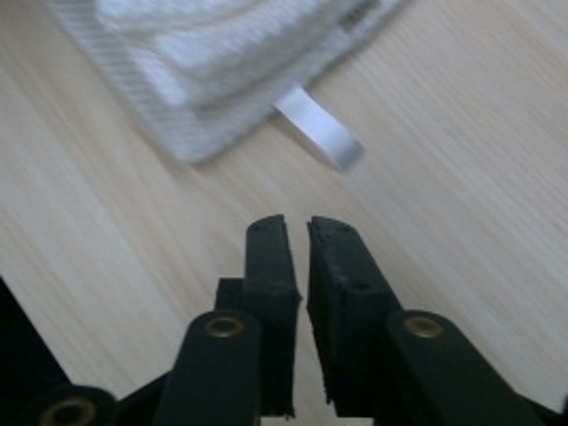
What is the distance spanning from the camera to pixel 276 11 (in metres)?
0.163

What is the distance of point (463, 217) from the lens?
5.80 inches

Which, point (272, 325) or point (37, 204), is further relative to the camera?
point (37, 204)

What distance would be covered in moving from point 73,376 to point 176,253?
53 mm

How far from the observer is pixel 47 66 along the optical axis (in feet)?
0.547

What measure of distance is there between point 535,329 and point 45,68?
0.615 ft

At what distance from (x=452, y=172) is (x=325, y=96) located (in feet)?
0.158

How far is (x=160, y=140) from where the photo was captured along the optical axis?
0.519 ft

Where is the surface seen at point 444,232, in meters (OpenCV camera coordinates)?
(0.050, 0.006, 0.147)

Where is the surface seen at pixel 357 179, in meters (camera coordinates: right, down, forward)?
(0.023, -0.011, 0.152)

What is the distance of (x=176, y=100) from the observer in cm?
15.9

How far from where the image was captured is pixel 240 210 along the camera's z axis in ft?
0.499

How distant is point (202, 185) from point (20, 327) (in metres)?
0.084

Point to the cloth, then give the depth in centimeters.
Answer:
(221, 37), 15.8 centimeters

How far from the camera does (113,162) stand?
158mm

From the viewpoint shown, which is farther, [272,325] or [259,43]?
[259,43]

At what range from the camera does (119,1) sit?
161mm
